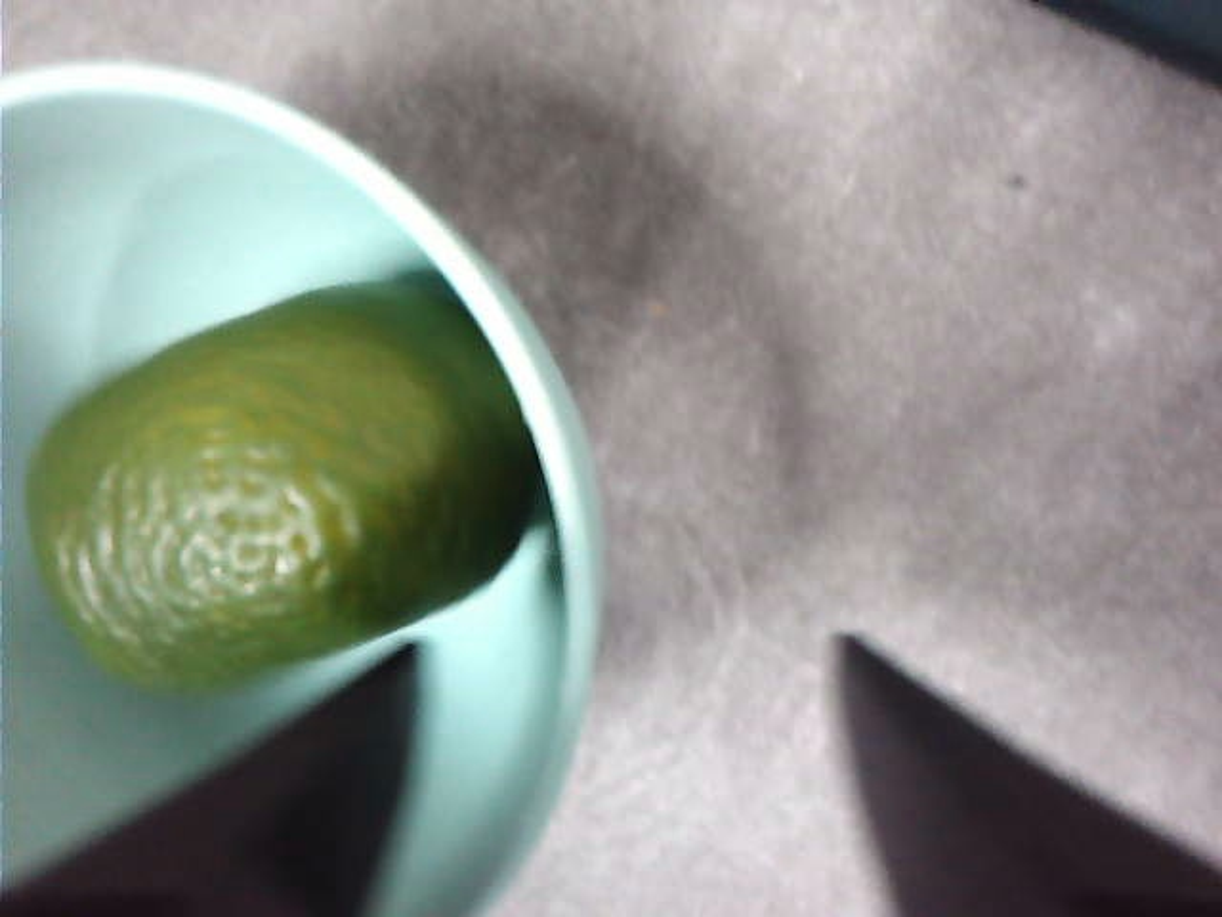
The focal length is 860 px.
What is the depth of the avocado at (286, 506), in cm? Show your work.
True span: about 4.3 cm
Opposite edges: (219, 325), (339, 649)
Span in pixels = sqrt((339 - 219)^2 + (649 - 325)^2) = 346 px
Distance = focal length * true span / span in pixels = 860 * 4.3 / 346 = 10.7 cm
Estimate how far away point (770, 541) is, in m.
0.145
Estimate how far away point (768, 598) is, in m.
0.146
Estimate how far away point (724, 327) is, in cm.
14.2
